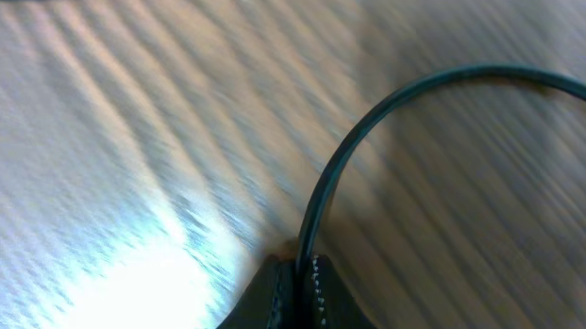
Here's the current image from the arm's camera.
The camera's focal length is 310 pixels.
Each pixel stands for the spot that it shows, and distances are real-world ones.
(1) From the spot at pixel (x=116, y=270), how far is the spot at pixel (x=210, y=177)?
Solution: 4.2 cm
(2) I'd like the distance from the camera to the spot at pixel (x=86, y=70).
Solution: 10.4 cm
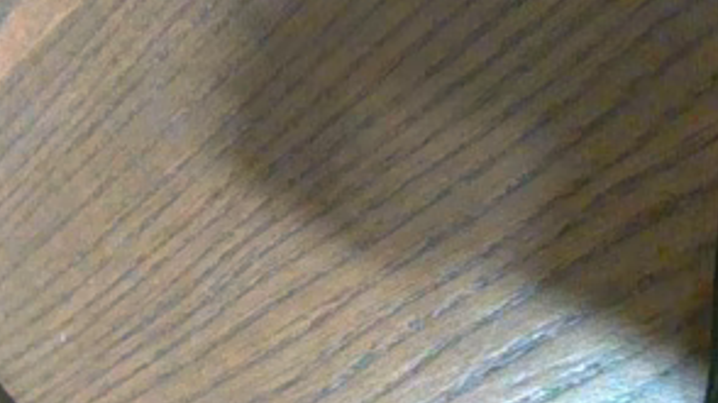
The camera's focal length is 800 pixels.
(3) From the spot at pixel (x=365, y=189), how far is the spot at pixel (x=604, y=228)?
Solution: 3.7 cm
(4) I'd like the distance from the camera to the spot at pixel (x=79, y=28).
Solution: 15.6 cm
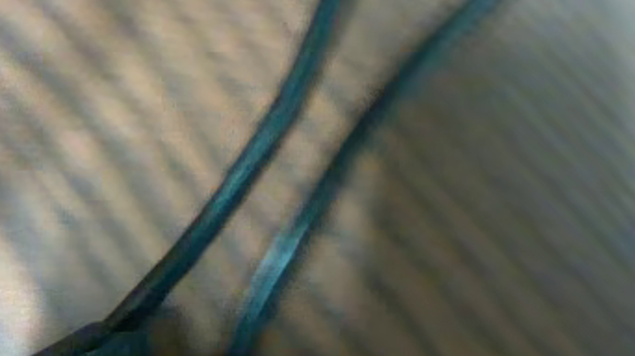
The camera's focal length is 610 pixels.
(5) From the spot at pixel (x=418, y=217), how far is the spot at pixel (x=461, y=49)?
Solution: 4.3 cm
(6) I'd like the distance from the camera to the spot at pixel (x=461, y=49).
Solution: 13.7 cm
